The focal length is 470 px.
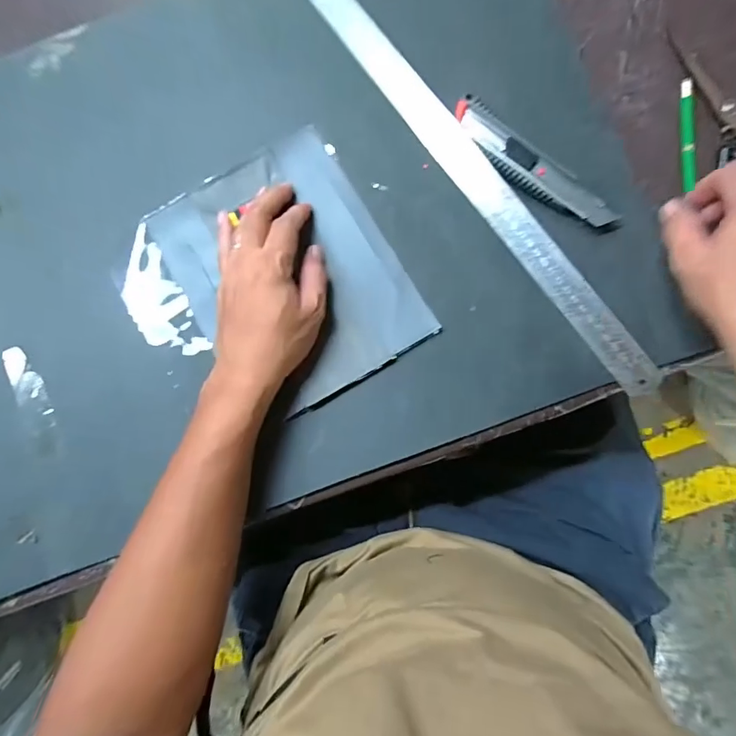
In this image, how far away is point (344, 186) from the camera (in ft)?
1.350

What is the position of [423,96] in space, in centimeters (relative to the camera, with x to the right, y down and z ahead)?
(4.8, -23.6, 40.8)

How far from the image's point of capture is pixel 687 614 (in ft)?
3.582

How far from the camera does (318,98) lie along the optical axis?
431 mm

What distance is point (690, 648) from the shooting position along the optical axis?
1081mm

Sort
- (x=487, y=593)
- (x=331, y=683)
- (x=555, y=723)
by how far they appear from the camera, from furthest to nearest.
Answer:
(x=487, y=593)
(x=331, y=683)
(x=555, y=723)

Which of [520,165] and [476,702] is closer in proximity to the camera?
[476,702]

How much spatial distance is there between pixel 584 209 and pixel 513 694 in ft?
1.149

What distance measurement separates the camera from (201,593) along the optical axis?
32.2cm

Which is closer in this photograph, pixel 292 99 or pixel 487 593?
pixel 487 593

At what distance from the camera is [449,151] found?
0.407m

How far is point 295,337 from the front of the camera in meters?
0.362

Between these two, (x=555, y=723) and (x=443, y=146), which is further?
(x=443, y=146)

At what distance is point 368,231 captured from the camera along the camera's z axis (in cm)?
40.4

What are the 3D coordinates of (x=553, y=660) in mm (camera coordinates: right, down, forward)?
(114, 181, 290)

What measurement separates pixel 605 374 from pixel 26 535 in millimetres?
497

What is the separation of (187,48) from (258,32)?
0.225 ft

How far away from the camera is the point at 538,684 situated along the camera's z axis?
0.271m

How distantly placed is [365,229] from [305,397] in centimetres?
15.3

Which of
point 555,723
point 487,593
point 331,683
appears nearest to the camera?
point 555,723

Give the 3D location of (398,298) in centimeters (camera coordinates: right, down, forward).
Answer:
(2.5, -5.8, 39.3)

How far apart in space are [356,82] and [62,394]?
15.03 inches

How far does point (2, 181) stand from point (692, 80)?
0.614 metres
